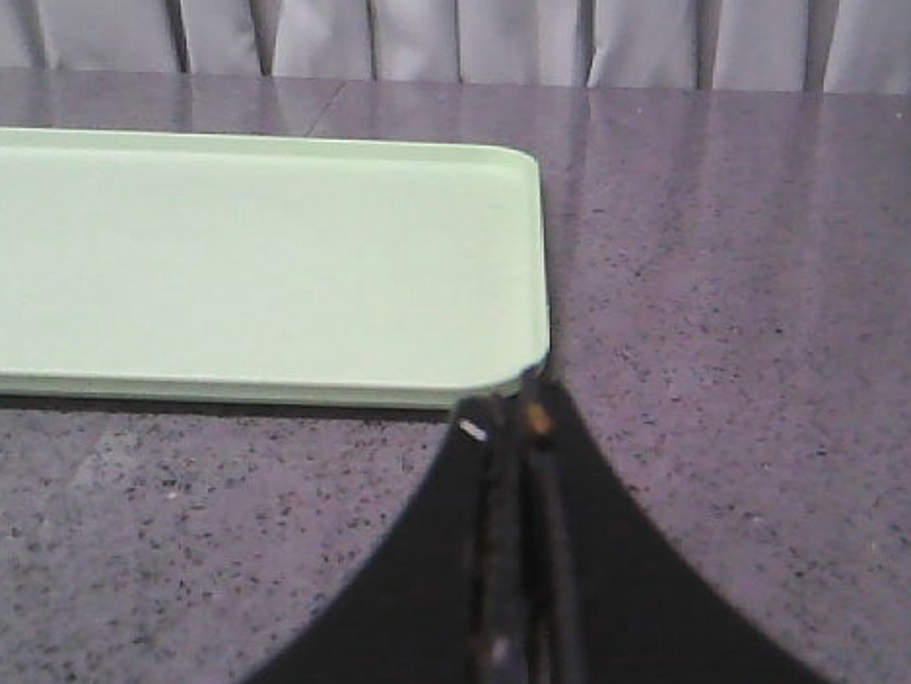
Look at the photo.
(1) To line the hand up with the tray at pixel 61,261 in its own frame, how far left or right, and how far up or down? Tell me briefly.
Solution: It's 7.5 inches to the left and 3.8 inches down.
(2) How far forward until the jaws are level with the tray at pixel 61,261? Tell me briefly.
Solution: 10.9 inches ahead.
